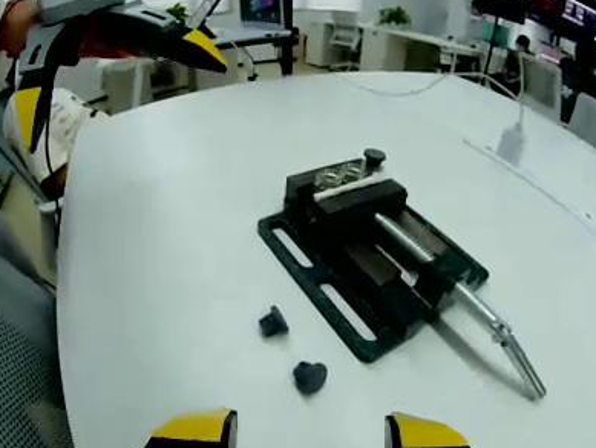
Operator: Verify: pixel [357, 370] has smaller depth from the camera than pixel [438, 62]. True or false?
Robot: True
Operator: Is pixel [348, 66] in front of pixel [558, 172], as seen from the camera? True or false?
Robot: False
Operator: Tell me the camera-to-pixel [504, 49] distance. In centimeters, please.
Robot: 307.2cm
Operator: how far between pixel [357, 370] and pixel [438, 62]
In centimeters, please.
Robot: 474.9cm
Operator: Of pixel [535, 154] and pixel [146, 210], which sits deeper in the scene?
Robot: Pixel [535, 154]
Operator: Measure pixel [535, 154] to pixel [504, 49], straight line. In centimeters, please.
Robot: 396.9cm
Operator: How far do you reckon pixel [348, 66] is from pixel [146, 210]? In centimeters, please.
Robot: 449.4cm
